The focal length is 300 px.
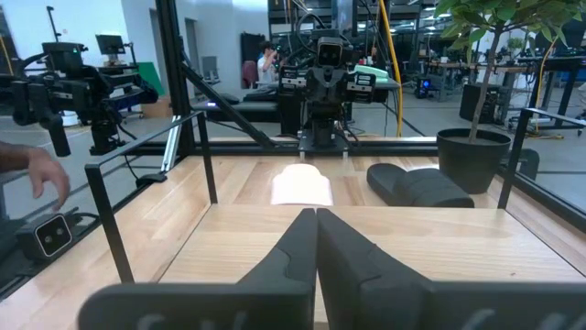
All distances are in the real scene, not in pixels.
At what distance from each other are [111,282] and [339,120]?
0.593 metres

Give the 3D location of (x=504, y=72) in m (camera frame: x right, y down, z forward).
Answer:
(2.193, -0.970, 3.030)

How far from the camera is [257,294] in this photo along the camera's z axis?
3.5 centimetres

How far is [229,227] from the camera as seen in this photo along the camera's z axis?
1.171 ft

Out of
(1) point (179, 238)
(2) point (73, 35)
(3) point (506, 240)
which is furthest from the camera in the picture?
(2) point (73, 35)

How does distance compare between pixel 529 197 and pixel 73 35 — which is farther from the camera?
pixel 73 35

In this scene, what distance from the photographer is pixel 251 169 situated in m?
0.696

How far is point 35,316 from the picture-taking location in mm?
304

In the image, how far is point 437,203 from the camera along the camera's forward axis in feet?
1.313

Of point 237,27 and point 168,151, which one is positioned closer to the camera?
point 168,151

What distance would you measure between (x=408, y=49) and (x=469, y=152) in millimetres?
4145

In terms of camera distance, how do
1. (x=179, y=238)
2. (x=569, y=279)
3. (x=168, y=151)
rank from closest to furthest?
(x=569, y=279) < (x=179, y=238) < (x=168, y=151)

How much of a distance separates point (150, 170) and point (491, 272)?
679mm

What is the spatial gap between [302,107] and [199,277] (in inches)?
21.82

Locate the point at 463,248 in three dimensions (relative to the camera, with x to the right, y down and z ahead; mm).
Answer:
(180, 85, 309)

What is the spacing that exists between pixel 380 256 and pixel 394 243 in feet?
0.905

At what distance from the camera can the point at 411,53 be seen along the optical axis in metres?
4.093

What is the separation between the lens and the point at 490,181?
547 millimetres

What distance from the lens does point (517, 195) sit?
53.2cm

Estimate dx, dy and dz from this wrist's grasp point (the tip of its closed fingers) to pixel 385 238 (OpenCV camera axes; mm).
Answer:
(94, 61, 221)

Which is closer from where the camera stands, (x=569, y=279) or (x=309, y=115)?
(x=569, y=279)

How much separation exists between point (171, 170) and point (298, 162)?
0.299 m

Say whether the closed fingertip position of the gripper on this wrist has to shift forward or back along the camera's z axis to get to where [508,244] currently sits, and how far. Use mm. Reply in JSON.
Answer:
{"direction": "forward", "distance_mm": 204}

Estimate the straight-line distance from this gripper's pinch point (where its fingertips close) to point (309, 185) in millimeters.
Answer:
366

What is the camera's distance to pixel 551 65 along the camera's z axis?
8.808 feet

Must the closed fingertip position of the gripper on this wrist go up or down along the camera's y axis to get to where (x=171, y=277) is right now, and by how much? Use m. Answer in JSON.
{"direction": "down", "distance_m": 0.085}

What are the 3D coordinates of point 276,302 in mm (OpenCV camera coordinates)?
(-2, 16, 36)
